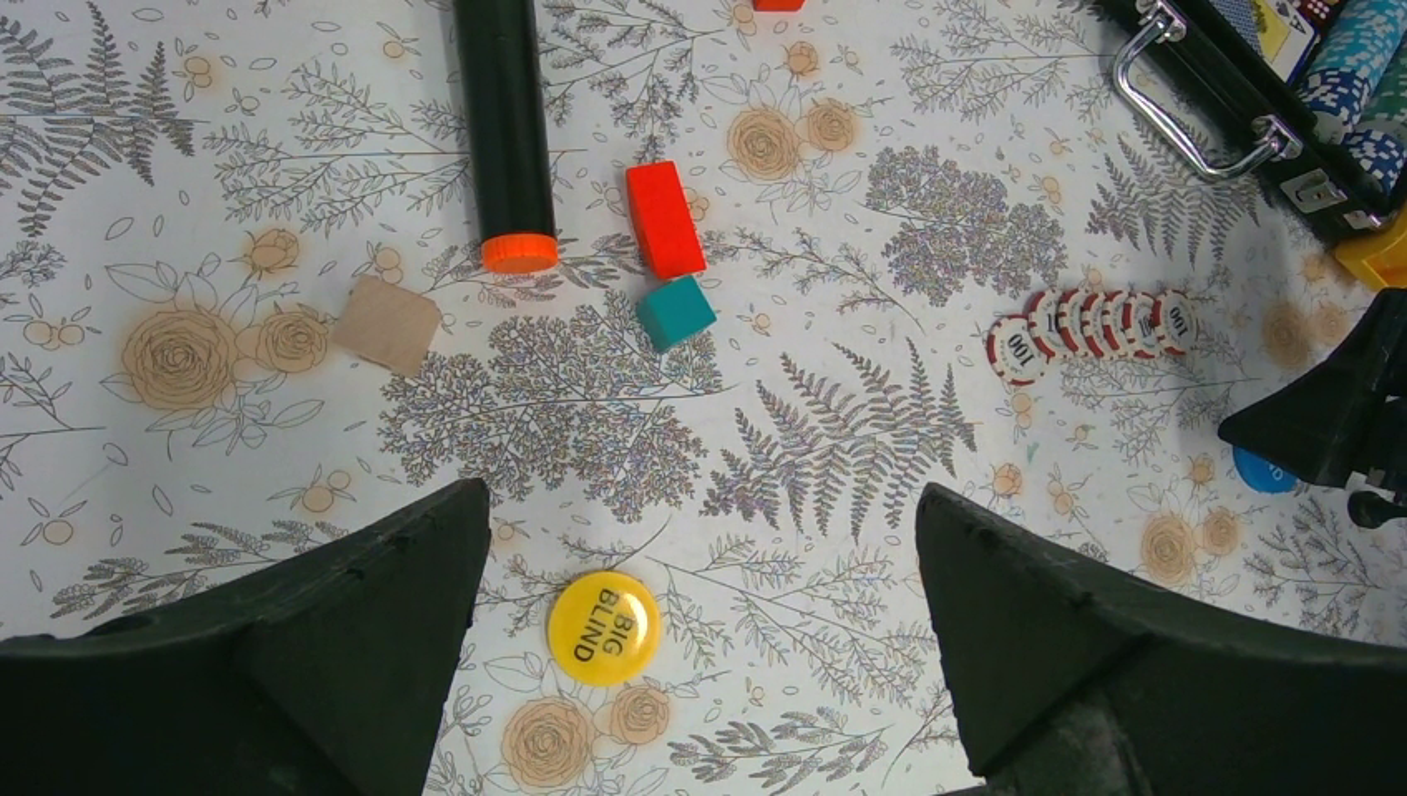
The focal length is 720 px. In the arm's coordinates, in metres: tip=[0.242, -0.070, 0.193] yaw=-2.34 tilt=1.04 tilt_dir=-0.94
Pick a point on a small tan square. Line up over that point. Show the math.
Small tan square: pixel (389, 322)
Where the gripper would land: (588, 500)
Gap right in the image ≈ -0.085 m
Gap up in the image ≈ 0.071 m
Image right, in the arm's axes = (cos(yaw), sin(yaw)) = (cos(-2.34), sin(-2.34)) = (-0.696, -0.718)
Image up, in the arm's axes = (-sin(yaw), cos(yaw)) = (0.718, -0.696)
Move = gap right * image right + gap up * image up = -0.085 * (-0.696, -0.718) + 0.071 * (0.718, -0.696) = (0.110, 0.012) m
Target = tip + move = (0.242, -0.070) + (0.110, 0.012) = (0.352, -0.058) m
Distance to move = sqrt(0.110^2 + 0.012^2) = 0.111 m
Lined up before moving (within 0.02 m)? 0.111 >= 0.02, so no
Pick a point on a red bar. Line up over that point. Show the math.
Red bar: pixel (666, 232)
Where the gripper would land: (588, 500)
Gap right in the image ≈ 0.030 m
Gap up in the image ≈ 0.123 m
Image right, in the arm's axes = (cos(yaw), sin(yaw)) = (cos(-2.34), sin(-2.34)) = (-0.696, -0.718)
Image up, in the arm's axes = (-sin(yaw), cos(yaw)) = (0.718, -0.696)
Move = gap right * image right + gap up * image up = 0.030 * (-0.696, -0.718) + 0.123 * (0.718, -0.696) = (0.067, -0.107) m
Target = tip + move = (0.242, -0.070) + (0.067, -0.107) = (0.309, -0.177) m
Distance to move = sqrt(0.067^2 + (-0.107)^2) = 0.126 m
Lined up before moving (within 0.02 m)? 0.126 >= 0.02, so no
